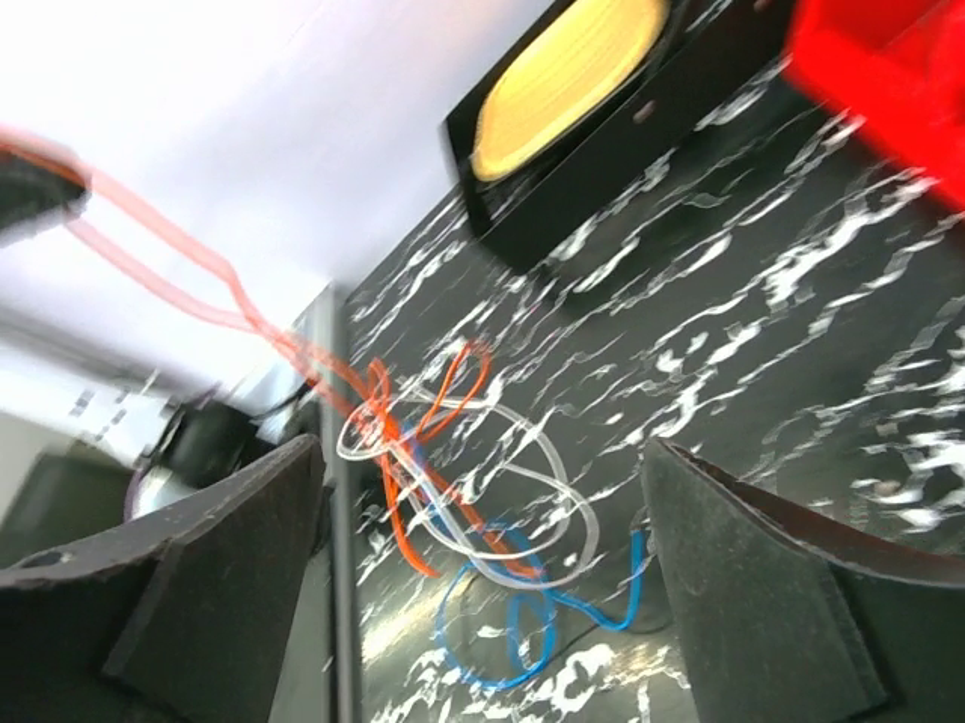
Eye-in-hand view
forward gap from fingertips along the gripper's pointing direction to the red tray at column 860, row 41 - 29cm.
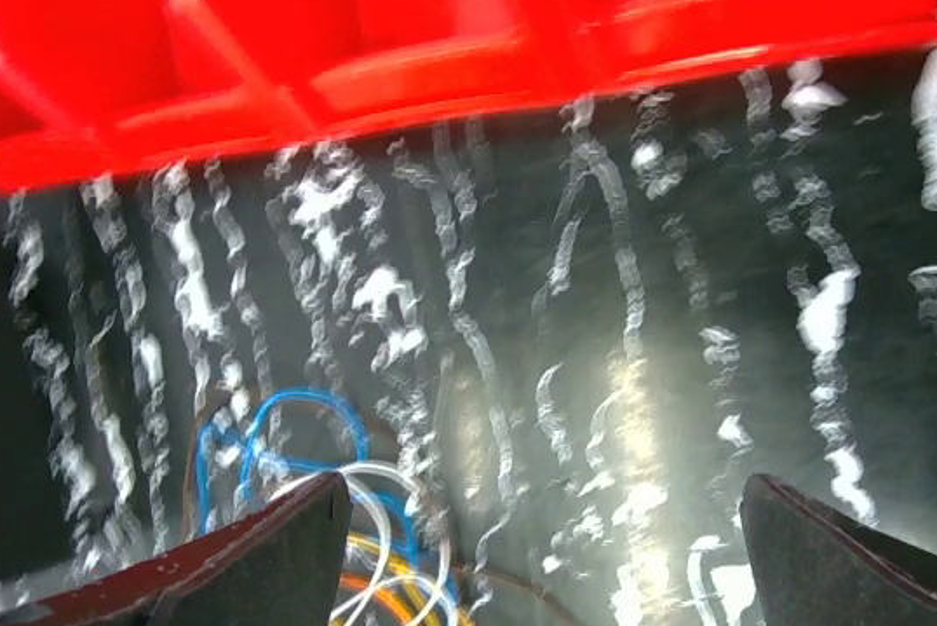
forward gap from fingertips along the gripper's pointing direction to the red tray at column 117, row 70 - 24cm.
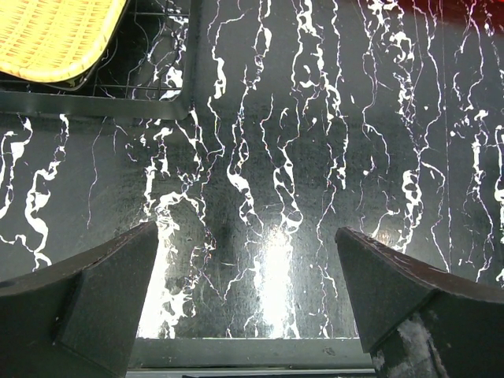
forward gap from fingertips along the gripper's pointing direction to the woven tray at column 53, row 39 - 24cm.
